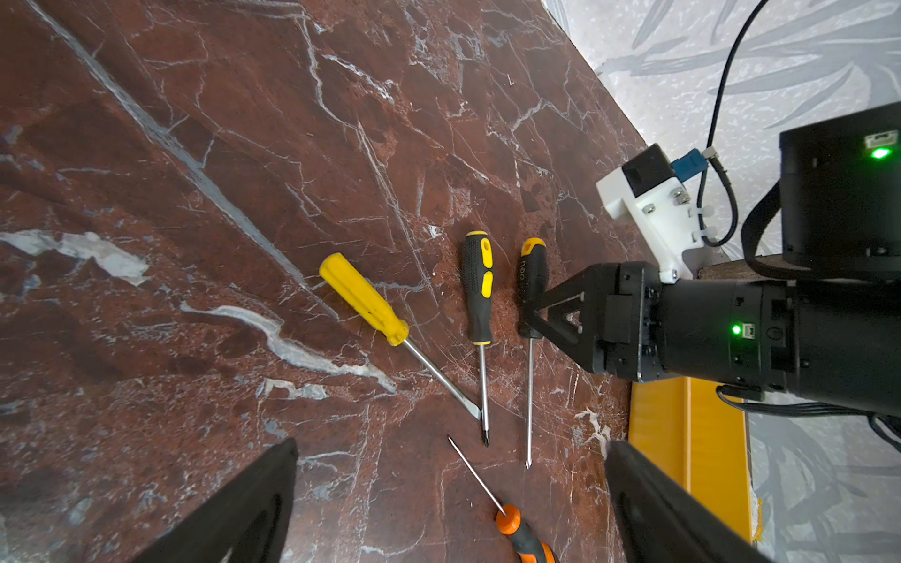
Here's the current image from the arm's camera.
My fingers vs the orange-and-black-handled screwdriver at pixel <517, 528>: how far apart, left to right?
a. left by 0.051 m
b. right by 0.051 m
b
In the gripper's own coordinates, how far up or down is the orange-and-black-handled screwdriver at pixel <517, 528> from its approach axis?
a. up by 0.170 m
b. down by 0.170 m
b
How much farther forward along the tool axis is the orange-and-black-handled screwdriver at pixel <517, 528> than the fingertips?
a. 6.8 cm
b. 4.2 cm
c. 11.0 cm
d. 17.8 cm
a
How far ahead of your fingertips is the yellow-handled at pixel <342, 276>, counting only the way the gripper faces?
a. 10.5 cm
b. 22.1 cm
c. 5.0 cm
a
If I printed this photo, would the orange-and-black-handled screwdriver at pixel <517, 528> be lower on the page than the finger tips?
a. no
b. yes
b
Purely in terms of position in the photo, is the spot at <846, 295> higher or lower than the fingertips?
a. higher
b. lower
a
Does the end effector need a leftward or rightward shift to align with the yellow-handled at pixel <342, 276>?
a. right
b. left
b
